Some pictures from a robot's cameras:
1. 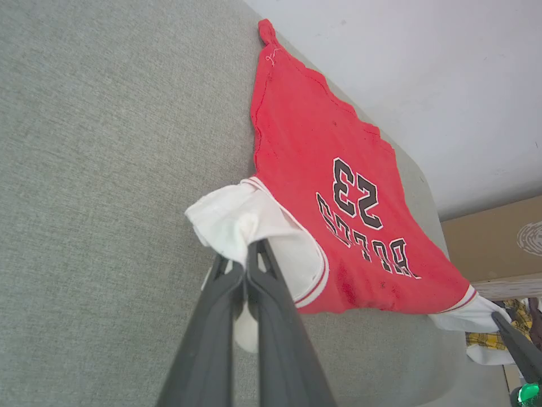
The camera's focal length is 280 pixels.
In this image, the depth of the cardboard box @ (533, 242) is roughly 32 inches.
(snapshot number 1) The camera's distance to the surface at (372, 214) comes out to 14 inches.
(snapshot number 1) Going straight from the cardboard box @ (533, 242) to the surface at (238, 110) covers 38 inches.
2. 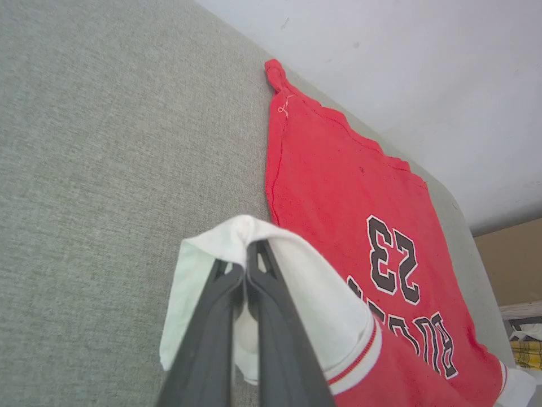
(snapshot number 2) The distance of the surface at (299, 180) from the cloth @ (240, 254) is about 7 inches.
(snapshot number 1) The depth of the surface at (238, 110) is 10 inches.
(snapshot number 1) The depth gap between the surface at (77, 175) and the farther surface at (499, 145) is 26 inches.
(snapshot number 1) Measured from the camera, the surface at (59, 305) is 6 inches away.
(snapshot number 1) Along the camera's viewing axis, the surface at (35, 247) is 6 inches out.
